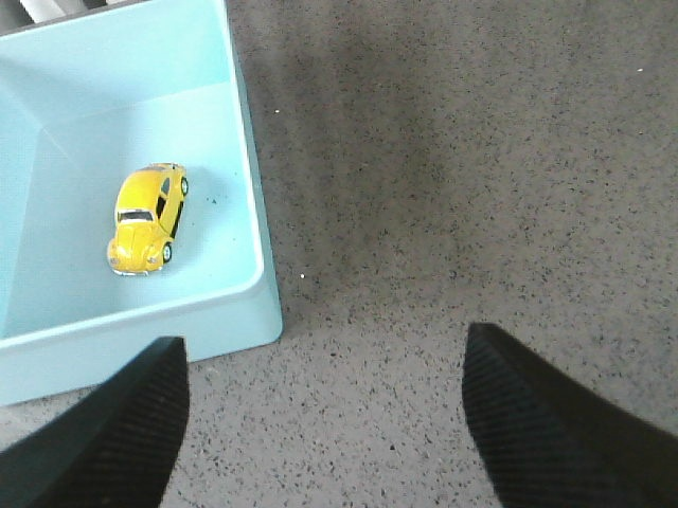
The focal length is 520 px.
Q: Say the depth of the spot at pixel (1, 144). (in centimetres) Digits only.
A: 47.1
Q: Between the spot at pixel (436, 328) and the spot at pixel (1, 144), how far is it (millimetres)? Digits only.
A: 414
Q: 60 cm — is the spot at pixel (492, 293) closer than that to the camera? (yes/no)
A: yes
